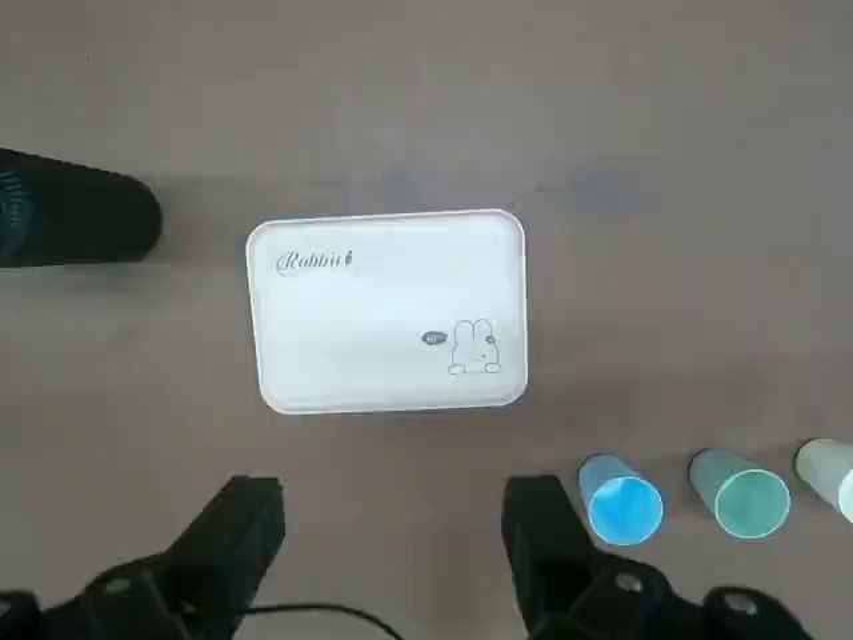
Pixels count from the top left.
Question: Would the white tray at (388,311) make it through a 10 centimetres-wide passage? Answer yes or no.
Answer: No

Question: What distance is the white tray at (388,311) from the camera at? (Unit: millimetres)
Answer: Around 587 millimetres

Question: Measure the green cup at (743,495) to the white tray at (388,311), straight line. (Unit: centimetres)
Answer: Around 44.0 centimetres

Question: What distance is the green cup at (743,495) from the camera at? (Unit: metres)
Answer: Around 0.560 metres

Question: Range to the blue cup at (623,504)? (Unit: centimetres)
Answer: Around 54.7 centimetres

